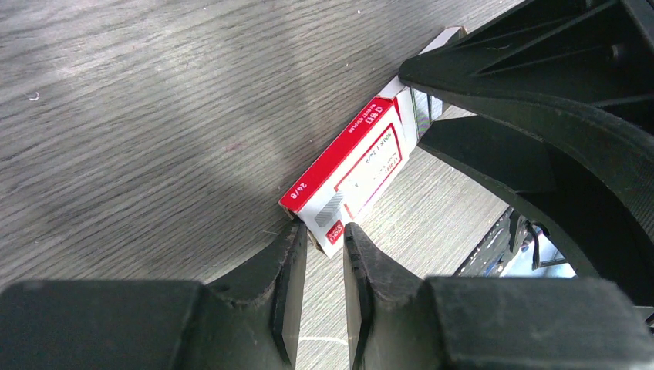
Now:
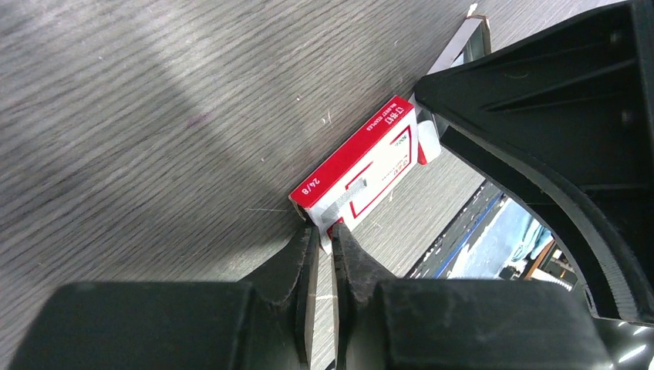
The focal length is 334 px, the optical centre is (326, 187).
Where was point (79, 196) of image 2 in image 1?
[138, 195]
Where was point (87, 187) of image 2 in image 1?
[145, 189]
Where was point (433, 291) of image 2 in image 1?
on the gripper
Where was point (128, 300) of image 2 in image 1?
on the gripper
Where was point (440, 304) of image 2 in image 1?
on the gripper
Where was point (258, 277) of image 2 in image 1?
on the gripper
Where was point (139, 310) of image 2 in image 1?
on the gripper
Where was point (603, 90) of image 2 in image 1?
moved
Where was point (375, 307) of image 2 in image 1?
on the gripper
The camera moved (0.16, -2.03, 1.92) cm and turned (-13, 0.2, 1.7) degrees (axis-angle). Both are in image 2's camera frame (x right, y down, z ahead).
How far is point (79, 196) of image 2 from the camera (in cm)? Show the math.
Match in image 1: (138, 195)
Lens distortion: small
Corrected for the turn = (138, 195) rotated by (13, -0.2, -1.7) degrees = (132, 124)
Parallax in y = 124 - 196 = -72 px
Pixels from centre = 124 - 187 = -63 px
Depth = (focal length * move down - pixels from centre * move ahead) / parallax = (334 * (-2.03) - (-63) * 1.92) / (-72) = (-678.02 - (-120.96)) / (-72) = -557.06 / (-72) = 7.7 cm
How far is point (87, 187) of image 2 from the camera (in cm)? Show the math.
Match in image 1: (145, 189)
Lens distortion: small
Corrected for the turn = (145, 189) rotated by (13, -0.2, -1.7) degrees = (138, 118)
Parallax in y = 118 - 187 = -69 px
Pixels from centre = 118 - 187 = -69 px
Depth = (focal length * move down - pixels from centre * move ahead) / parallax = (334 * (-2.03) - (-69) * 1.92) / (-69) = (-678.02 - (-132.48)) / (-69) = -545.54 / (-69) = 7.9 cm
